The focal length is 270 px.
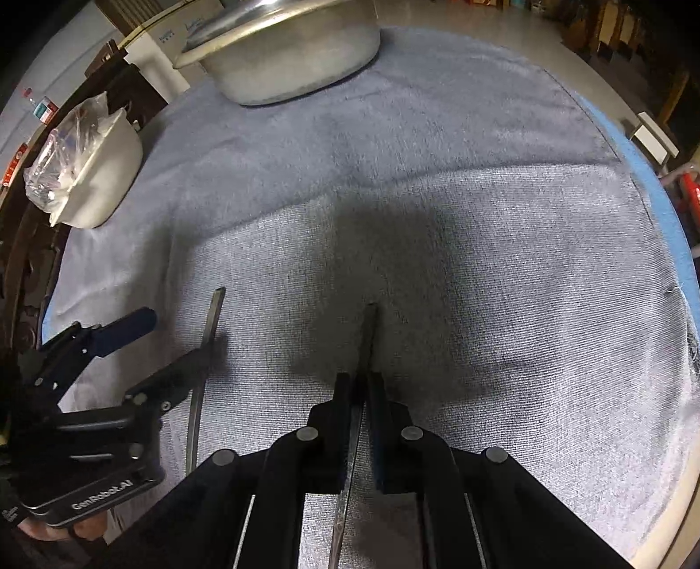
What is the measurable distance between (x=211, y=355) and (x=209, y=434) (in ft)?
0.163

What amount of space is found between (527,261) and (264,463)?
145 millimetres

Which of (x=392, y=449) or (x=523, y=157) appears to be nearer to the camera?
(x=392, y=449)

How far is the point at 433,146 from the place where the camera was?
0.510ft

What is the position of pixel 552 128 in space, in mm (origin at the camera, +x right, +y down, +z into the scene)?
(155, -128, 143)

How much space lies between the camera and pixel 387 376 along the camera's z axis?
0.120 m

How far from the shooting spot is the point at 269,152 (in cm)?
18.8

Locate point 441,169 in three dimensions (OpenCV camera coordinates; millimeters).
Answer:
(55, -71, 149)

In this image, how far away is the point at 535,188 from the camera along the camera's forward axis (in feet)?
0.432

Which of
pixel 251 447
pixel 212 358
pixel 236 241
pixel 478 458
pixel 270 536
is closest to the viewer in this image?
pixel 270 536

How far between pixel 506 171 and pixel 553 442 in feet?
0.513

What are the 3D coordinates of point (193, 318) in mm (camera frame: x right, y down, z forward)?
(-103, 20, 157)

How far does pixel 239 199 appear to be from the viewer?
0.586 feet

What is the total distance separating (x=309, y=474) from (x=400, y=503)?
0.074m

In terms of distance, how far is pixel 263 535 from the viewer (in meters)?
0.036

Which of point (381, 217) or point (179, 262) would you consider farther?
point (179, 262)

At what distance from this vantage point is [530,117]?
0.150 meters

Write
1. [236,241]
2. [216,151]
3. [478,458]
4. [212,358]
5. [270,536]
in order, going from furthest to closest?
[216,151] > [236,241] > [212,358] > [478,458] > [270,536]

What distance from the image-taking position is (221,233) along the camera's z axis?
17.2 centimetres

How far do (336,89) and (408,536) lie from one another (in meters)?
0.326

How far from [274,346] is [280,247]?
5.8 cm

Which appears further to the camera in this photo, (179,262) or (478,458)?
(179,262)

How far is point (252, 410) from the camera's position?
0.129 m
